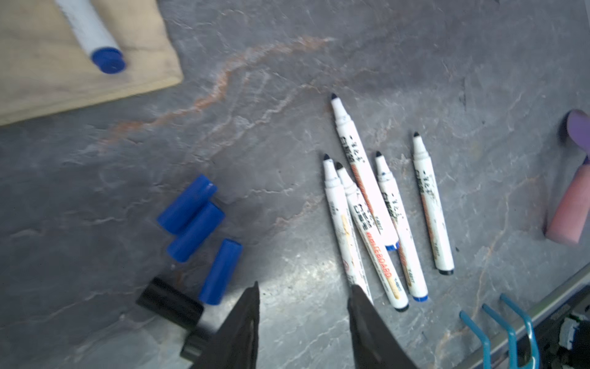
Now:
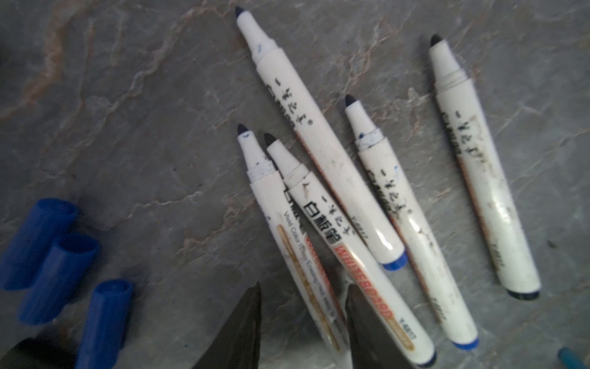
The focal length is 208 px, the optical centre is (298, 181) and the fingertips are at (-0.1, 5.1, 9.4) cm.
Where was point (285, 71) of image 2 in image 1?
[354, 133]
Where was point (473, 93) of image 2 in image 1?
[431, 164]
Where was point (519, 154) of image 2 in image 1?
[445, 198]
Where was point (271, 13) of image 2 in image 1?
[344, 99]
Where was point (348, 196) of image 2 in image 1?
[375, 205]
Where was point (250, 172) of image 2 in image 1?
[328, 182]
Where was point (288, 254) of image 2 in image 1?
[345, 232]
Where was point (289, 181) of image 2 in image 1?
[347, 191]
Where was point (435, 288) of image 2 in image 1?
[410, 263]
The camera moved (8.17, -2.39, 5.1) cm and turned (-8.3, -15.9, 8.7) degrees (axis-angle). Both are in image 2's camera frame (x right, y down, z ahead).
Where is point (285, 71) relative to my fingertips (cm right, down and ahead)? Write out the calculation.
Same point in image 1: (354, 133)
Lens distortion: small
With the camera's turn undone = (354, 133) rotated by (8.3, 15.9, -8.7) degrees = (415, 77)
Shift in x = 415 - 285 = 130 px
Pixels from centre = 415 - 298 = 117 px
Depth = (focal length · move right - pixels from centre · move ahead) / shift = (208 · 8.17 - 117 · 5.1) / 130 = (1699.36 - 596.7) / 130 = 1102.66 / 130 = 8.5 cm
Right of the camera ≈ -0.5 cm
Down from the camera ≈ -4.2 cm
Offset = (right, down, depth) - fingertips = (-0.5, -4.2, 8.5) - (-0.1, 5.1, 9.4) = (-0.4, -9.3, -0.9) cm
Would closing now pinch that exact spot? no
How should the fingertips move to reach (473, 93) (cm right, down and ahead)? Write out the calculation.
Same point in image 1: (431, 164)
Lens distortion: small
With the camera's turn undone = (431, 164) rotated by (8.3, 15.9, -8.7) degrees = (532, 92)
Shift in x = 532 - 473 = 59 px
Pixels from centre = 532 - 298 = 234 px
Depth = (focal length · move right - pixels from centre · move ahead) / shift = (208 · 8.17 - 234 · 5.1) / 59 = (1699.36 - 1193.4) / 59 = 505.96 / 59 = 8.6 cm
Right of the camera ≈ 7.3 cm
Down from the camera ≈ -3.4 cm
Offset = (right, down, depth) - fingertips = (7.3, -3.4, 8.6) - (-0.1, 5.1, 9.4) = (7.4, -8.5, -0.8) cm
Would closing now pinch that exact spot? no
